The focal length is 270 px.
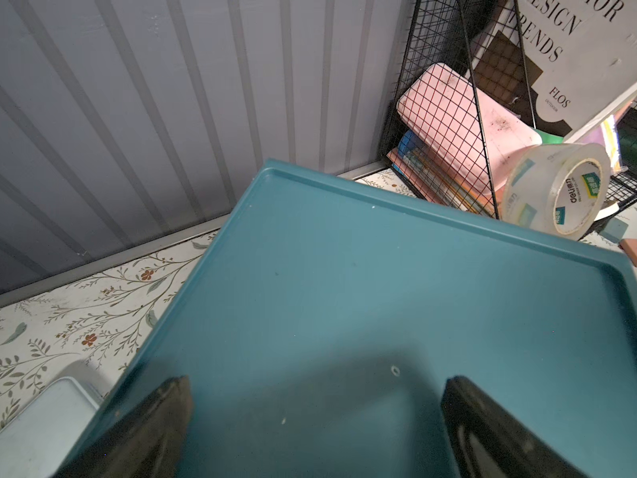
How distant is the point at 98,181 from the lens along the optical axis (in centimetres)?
33.1

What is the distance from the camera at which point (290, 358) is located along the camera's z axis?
0.107 meters

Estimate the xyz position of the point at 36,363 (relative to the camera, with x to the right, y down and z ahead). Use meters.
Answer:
(-0.330, 0.137, 0.305)

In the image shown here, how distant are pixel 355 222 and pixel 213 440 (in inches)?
4.29

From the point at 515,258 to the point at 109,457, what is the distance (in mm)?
173

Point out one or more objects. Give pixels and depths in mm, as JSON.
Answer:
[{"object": "pale grey-blue case", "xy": [35, 426], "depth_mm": 248}, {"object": "tape roll", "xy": [556, 188], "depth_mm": 287}]

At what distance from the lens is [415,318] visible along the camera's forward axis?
0.391 ft

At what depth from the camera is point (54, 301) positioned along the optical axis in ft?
1.135

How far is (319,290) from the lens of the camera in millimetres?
125

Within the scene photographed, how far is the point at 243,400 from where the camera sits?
9.8 cm

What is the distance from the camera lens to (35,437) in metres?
0.243

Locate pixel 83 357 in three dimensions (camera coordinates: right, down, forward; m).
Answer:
(-0.279, 0.132, 0.311)

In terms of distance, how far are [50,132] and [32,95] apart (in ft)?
0.119

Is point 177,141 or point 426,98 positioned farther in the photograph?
point 426,98

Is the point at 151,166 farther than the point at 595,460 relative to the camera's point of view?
Yes

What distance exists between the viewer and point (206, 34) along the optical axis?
0.274 metres

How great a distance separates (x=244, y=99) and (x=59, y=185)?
24.1cm

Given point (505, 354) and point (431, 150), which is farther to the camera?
point (431, 150)
